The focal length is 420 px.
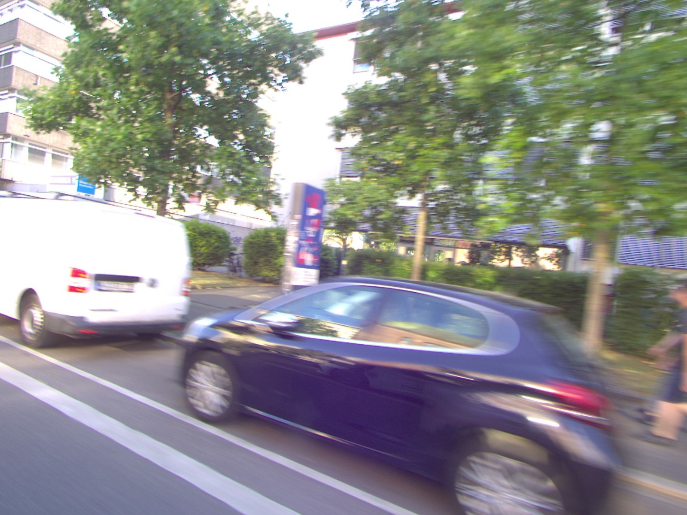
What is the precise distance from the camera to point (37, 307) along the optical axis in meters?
5.31

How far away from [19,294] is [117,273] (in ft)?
4.48

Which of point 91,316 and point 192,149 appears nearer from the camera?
point 91,316

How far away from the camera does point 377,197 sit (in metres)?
11.0

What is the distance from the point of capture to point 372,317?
10.3ft

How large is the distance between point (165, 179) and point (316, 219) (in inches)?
240

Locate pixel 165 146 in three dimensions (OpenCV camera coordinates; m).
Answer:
(-5.35, -3.20, 12.71)

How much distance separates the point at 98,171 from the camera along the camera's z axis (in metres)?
10.5

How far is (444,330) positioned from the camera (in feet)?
13.1

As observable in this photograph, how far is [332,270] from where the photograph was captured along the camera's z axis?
67.7ft

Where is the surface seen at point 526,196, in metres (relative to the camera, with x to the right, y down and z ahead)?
(3.60, -1.16, 8.47)

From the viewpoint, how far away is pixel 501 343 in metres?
2.62

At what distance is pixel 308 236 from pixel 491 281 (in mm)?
5722

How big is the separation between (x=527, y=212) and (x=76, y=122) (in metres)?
12.3

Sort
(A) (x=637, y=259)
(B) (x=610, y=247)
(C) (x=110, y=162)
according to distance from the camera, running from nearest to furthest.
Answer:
(B) (x=610, y=247) < (C) (x=110, y=162) < (A) (x=637, y=259)

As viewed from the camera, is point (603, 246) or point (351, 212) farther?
point (351, 212)

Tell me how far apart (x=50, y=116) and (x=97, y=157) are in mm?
2668

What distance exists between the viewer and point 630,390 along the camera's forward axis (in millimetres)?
6428

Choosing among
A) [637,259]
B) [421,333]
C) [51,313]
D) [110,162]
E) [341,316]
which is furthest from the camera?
[637,259]

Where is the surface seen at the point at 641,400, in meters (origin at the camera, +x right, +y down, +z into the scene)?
(4.17, 1.93, 5.96)

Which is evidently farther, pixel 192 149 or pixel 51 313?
pixel 192 149

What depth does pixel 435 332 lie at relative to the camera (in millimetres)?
3920

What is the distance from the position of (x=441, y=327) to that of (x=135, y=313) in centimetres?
406
